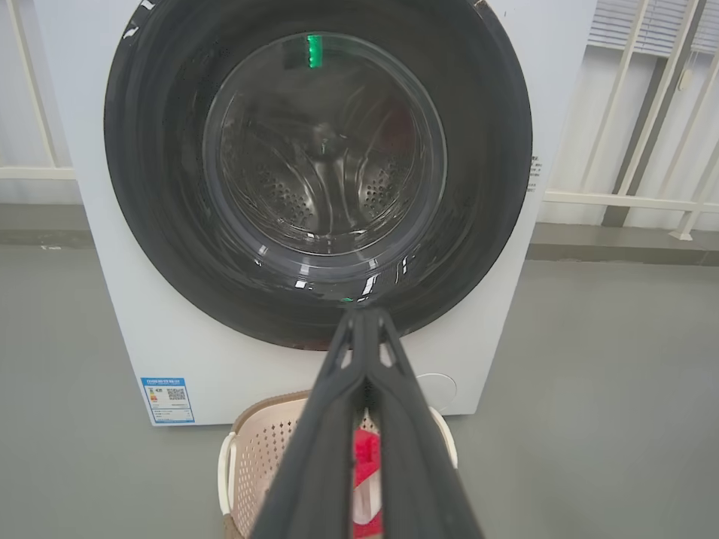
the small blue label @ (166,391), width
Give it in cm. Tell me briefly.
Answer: In reality, the small blue label @ (166,391) is 6.6cm wide.
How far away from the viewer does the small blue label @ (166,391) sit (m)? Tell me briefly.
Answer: The small blue label @ (166,391) sits 0.570m from the camera.
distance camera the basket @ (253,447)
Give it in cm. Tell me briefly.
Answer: The estimated depth of the basket @ (253,447) from the camera is 51.3cm.
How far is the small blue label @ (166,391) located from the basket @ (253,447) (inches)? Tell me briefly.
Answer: Between the small blue label @ (166,391) and the basket @ (253,447), the distance is 6.9in.
